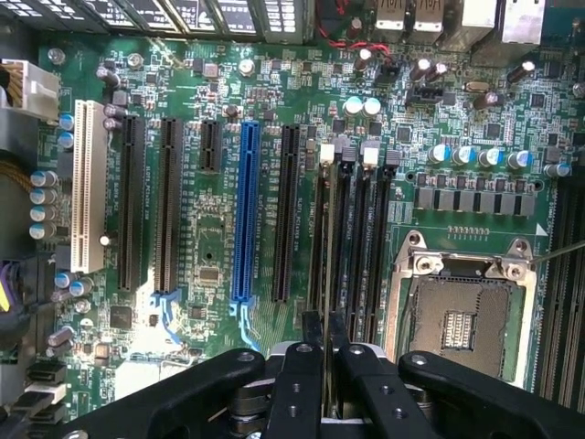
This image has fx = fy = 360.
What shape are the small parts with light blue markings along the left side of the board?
They are short cylinders.
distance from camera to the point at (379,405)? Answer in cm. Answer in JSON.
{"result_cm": 7.9}
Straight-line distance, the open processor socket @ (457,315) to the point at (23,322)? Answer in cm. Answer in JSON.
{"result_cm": 20.1}
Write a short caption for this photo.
A black robotic gripper reaches over a green computer motherboard inside a case.
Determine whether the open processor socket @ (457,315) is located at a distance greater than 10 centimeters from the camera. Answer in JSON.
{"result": true}
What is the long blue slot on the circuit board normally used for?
It is normally used for plugging in an expansion card, such as a graphics card.
